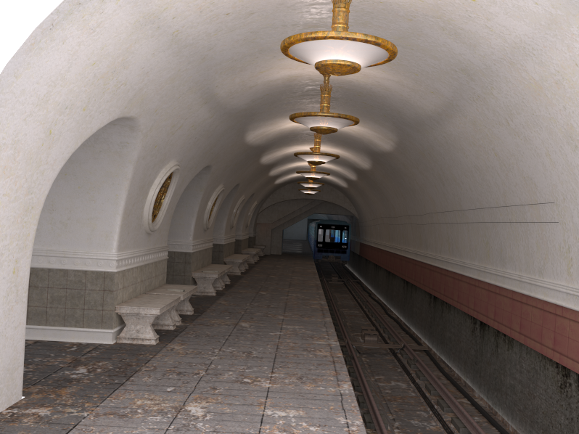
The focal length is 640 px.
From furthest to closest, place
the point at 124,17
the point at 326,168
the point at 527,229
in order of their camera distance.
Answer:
the point at 326,168, the point at 527,229, the point at 124,17

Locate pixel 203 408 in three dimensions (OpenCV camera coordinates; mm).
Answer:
(-797, 1776, 5972)

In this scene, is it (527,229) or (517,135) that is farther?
(527,229)

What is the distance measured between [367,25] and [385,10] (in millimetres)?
606

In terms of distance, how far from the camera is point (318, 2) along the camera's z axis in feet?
21.4

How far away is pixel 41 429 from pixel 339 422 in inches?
98.2

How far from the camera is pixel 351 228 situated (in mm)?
39838

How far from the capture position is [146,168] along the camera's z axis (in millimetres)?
9096

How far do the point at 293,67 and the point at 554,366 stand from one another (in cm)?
526

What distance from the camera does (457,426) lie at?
8.93 m

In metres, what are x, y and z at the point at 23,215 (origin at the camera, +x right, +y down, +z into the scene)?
(-2.32, -0.01, 5.71)

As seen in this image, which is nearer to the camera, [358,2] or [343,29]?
[343,29]

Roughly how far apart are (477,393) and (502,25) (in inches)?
276

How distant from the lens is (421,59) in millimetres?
7756

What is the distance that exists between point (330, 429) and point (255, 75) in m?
5.25

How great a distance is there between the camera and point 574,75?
218 inches

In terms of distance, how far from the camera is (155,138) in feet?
28.2

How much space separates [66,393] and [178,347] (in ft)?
8.30

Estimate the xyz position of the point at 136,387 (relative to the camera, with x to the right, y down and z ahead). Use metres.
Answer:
(-1.57, 1.74, 6.60)

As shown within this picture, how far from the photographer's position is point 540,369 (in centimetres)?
825

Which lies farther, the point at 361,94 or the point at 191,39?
the point at 361,94

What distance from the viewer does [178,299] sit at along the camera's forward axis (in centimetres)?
1018

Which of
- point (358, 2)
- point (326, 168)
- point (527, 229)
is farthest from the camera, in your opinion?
point (326, 168)
